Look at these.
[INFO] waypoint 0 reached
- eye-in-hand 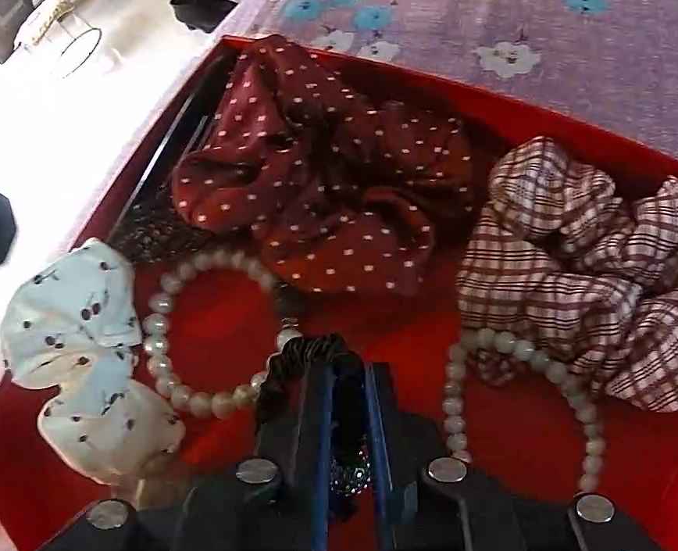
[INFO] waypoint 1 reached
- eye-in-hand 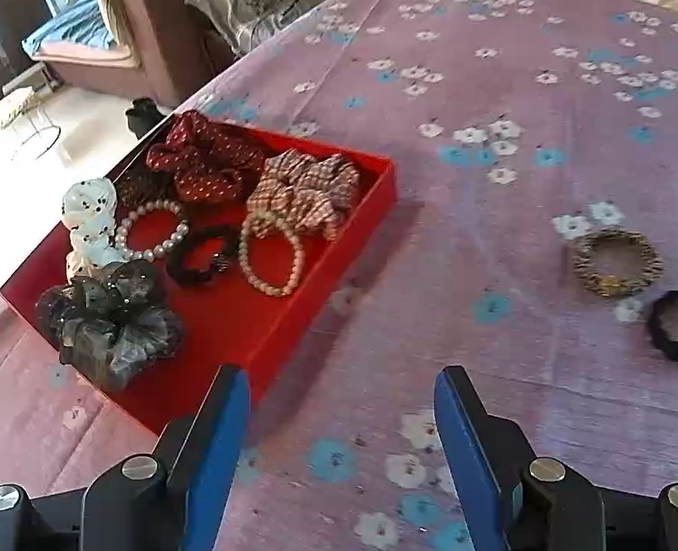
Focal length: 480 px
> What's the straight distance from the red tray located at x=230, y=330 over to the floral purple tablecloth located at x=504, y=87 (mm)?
339
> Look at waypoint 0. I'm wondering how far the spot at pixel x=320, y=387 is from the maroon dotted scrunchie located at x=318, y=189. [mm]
68
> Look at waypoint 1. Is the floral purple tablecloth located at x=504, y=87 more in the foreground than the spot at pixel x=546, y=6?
yes
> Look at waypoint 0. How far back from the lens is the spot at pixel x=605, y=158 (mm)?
128
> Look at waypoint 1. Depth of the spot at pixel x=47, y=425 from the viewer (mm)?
276
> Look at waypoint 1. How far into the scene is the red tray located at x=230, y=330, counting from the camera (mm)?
304
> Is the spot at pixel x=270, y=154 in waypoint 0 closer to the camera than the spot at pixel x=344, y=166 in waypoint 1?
yes
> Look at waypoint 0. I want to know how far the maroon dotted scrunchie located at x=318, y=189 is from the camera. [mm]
147
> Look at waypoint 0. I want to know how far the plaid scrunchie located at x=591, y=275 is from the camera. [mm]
118
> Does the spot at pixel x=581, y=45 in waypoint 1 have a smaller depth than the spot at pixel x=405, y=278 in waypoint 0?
no
